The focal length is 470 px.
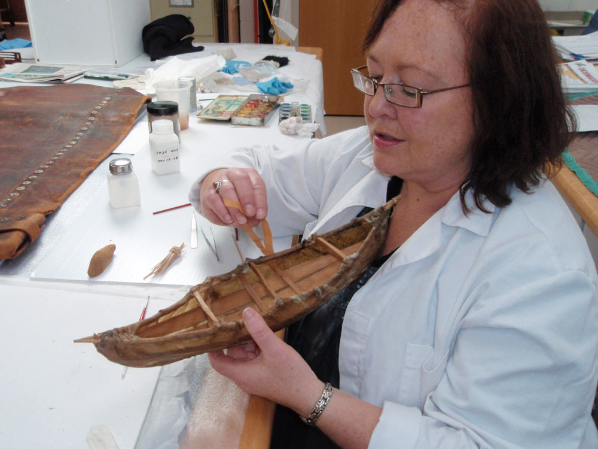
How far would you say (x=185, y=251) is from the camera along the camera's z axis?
1.41 meters

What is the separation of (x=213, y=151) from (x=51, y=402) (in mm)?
1340

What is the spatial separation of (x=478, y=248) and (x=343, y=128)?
477 cm

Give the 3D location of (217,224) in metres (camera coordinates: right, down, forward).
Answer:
(-0.26, 0.00, 1.46)

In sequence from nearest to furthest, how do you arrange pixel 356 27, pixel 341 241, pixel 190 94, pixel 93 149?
pixel 341 241
pixel 93 149
pixel 190 94
pixel 356 27

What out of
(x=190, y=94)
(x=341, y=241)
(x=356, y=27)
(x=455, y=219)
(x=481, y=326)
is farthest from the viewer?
(x=356, y=27)

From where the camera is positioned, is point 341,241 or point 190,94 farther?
point 190,94

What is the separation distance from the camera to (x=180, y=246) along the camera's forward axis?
4.68ft

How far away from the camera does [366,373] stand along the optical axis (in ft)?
3.49

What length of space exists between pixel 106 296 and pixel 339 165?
79 cm

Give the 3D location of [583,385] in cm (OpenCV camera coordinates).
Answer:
(52, 30, 86)

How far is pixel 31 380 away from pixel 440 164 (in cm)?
99

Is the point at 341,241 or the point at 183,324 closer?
the point at 183,324

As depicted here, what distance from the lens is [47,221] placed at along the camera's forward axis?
5.05ft

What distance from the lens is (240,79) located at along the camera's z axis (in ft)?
9.87

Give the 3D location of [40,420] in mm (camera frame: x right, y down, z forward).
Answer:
(-488, 369, 877)

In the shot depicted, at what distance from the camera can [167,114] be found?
197cm

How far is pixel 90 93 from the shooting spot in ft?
8.51

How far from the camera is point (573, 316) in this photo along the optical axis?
2.77 feet

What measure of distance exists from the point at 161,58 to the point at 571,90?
2.70 metres

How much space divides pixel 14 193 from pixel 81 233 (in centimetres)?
35

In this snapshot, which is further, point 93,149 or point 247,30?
point 247,30

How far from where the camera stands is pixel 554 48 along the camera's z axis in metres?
0.98
